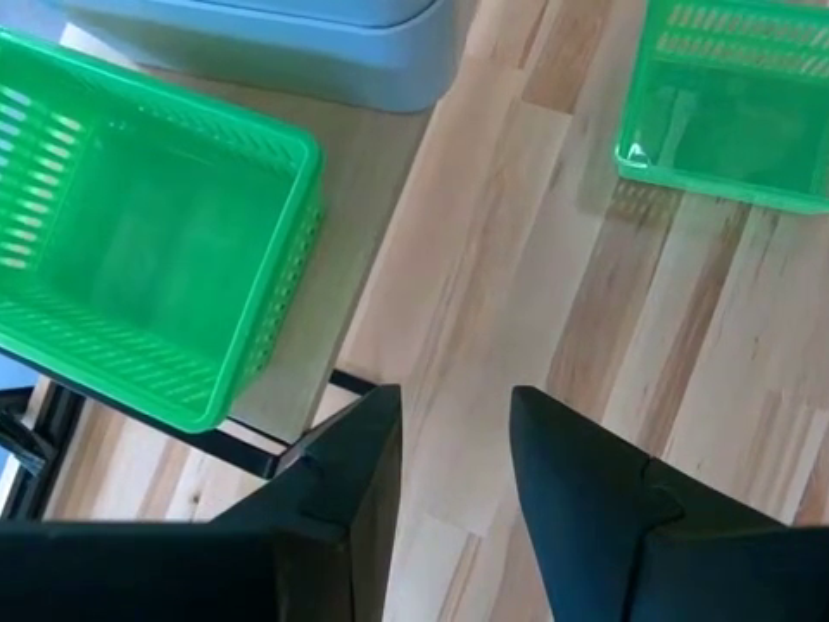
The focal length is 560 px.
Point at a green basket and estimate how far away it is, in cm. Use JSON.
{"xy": [102, 241], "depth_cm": 27.0}
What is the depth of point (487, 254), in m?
0.396
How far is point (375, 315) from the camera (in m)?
0.405
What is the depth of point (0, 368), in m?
1.385
